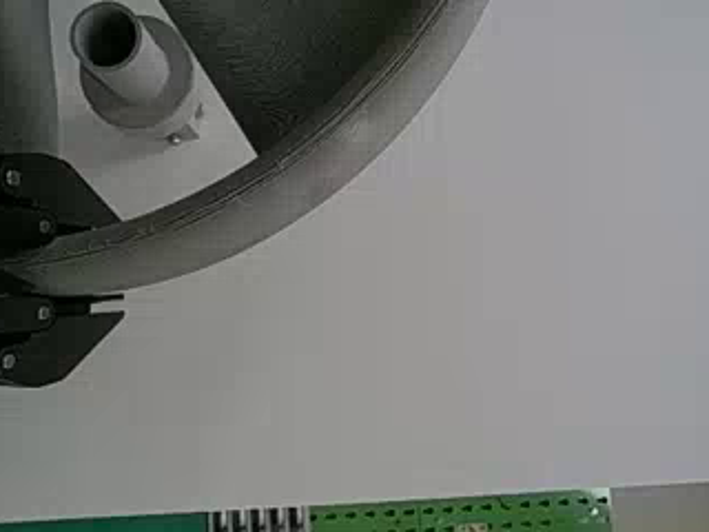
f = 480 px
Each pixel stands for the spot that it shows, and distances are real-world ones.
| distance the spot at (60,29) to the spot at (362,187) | 0.254 m. |
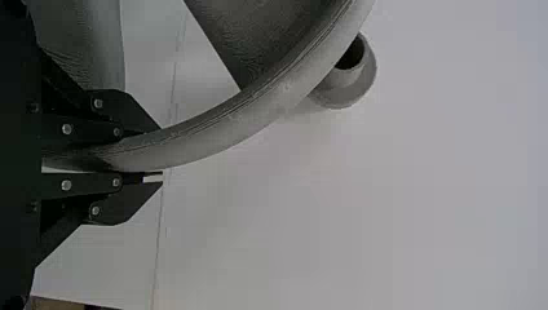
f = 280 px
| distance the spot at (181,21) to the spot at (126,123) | 0.286 m. |
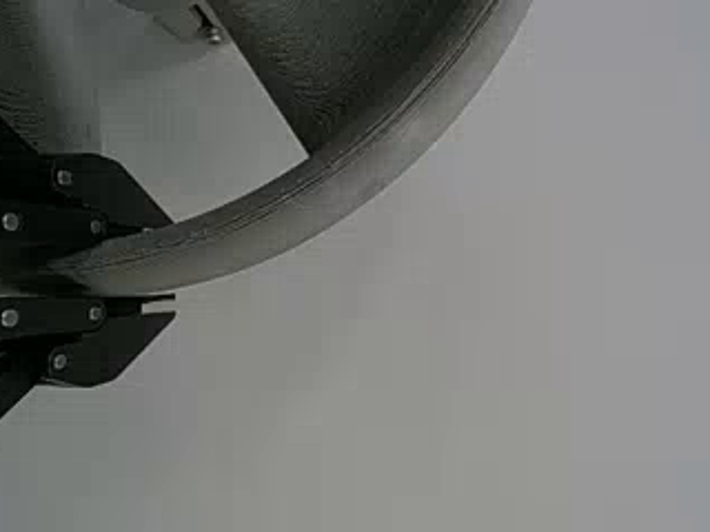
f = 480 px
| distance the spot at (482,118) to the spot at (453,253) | 0.067 m. |
